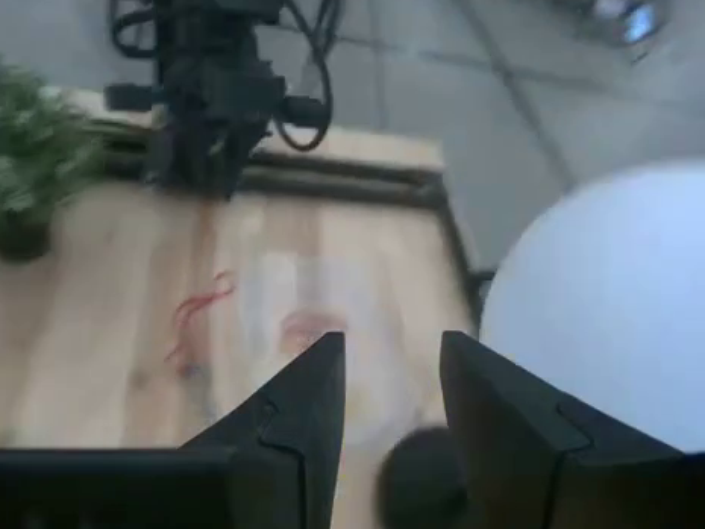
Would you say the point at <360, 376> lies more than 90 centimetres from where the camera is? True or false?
False
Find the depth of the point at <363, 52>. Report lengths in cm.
292 centimetres
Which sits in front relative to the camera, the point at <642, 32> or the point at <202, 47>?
The point at <202, 47>
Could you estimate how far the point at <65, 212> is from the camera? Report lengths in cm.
58 centimetres
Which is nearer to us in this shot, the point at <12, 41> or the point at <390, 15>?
The point at <12, 41>
